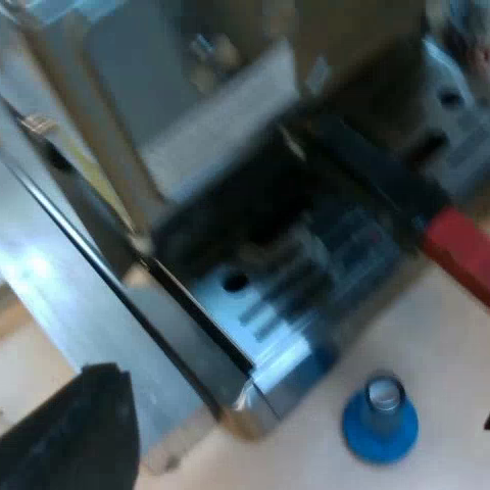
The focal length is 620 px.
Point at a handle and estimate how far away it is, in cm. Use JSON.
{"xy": [407, 204], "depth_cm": 26.9}
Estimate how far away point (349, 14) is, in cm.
24.2
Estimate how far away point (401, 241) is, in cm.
27.9
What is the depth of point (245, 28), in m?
0.206
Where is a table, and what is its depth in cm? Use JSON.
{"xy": [448, 346], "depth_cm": 44.7}
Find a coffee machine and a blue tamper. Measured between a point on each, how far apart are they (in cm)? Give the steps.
Coffee machine: pixel (91, 276), depth: about 43.4 cm
Blue tamper: pixel (380, 420), depth: about 36.7 cm
Gap in the image plane: about 21.1 cm
Depth gap = 43.4 - 36.7 = 6.7 cm
Straight-line distance = sqrt(gap in the image plane^2 + depth gap^2) = sqrt(21.1^2 + 6.7^2) = 22.1 cm
